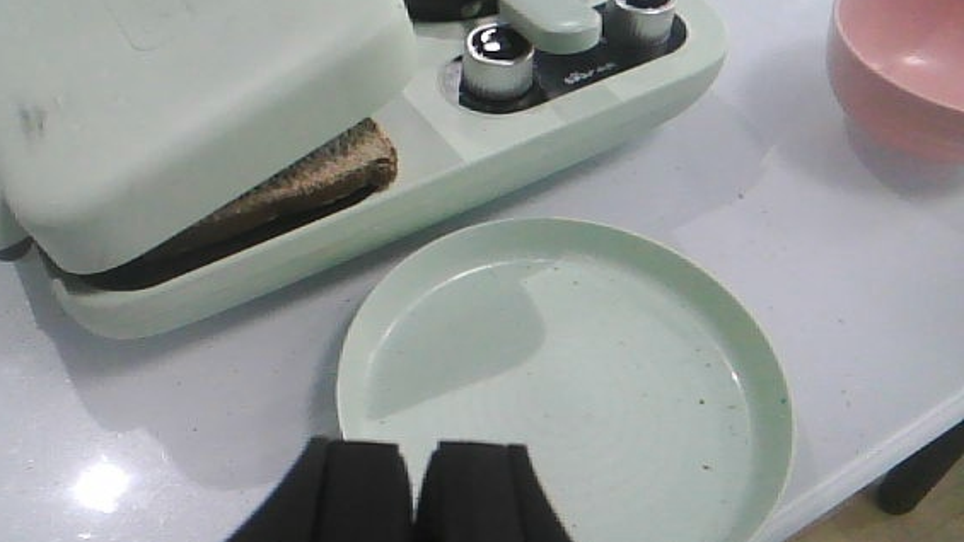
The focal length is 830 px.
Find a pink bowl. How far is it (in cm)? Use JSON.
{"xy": [898, 24], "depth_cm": 49.6}
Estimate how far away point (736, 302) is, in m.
0.371
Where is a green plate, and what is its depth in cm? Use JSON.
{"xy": [560, 336], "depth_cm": 38.0}
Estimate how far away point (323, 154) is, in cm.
34.2
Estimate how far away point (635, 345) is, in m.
0.377
